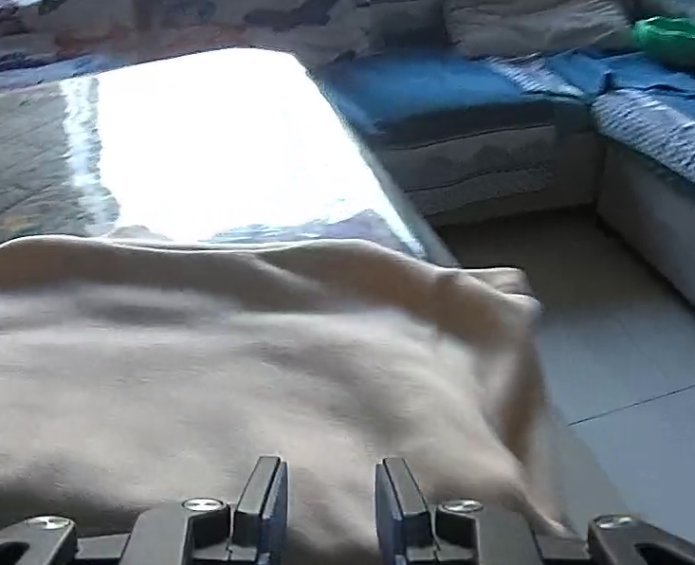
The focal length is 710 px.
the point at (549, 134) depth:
163 centimeters
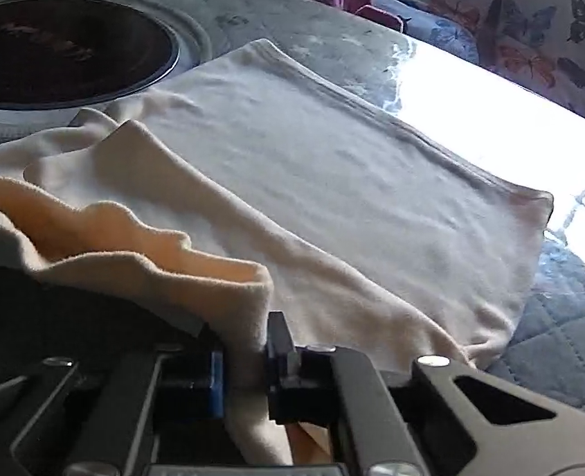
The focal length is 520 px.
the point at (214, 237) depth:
25 centimeters
